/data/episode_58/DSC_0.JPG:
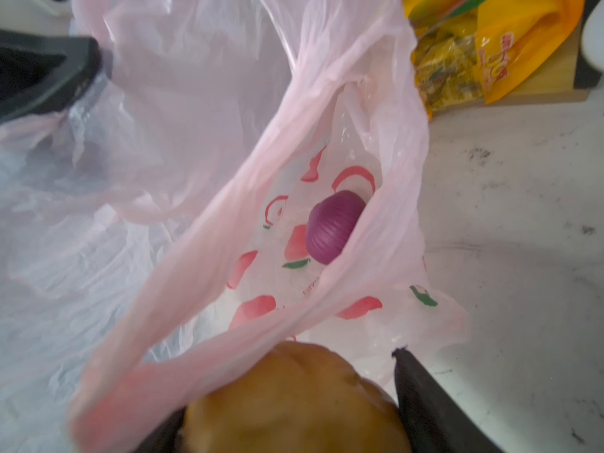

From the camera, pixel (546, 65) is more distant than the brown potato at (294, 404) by 14.2 centimetres.
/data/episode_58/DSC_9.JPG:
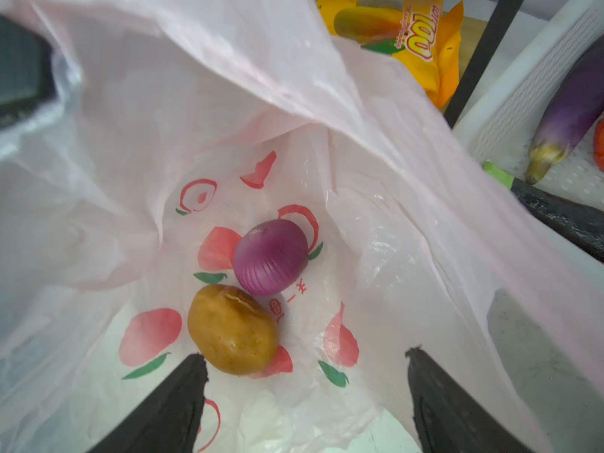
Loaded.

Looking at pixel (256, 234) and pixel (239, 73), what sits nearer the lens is pixel (239, 73).
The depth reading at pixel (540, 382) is 21.4 centimetres.
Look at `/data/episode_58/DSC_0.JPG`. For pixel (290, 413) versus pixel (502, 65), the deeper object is pixel (502, 65).
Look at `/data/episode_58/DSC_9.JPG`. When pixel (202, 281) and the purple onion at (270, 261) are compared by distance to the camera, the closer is the purple onion at (270, 261).
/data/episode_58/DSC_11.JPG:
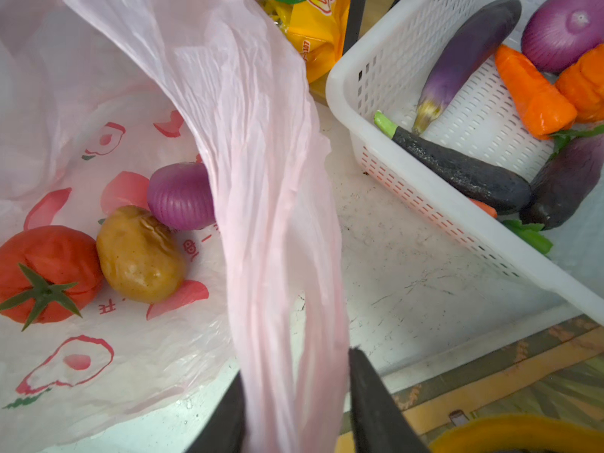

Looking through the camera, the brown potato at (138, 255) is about 22.0 centimetres away.
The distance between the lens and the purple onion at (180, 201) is 22.4 centimetres.
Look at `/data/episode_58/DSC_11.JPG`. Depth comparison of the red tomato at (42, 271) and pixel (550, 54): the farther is pixel (550, 54).
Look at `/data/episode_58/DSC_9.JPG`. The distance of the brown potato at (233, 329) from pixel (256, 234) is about 8.0 centimetres.
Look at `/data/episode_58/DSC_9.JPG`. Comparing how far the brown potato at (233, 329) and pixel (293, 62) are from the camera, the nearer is pixel (293, 62).
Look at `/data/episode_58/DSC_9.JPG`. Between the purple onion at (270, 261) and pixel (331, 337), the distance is 9.7 centimetres.
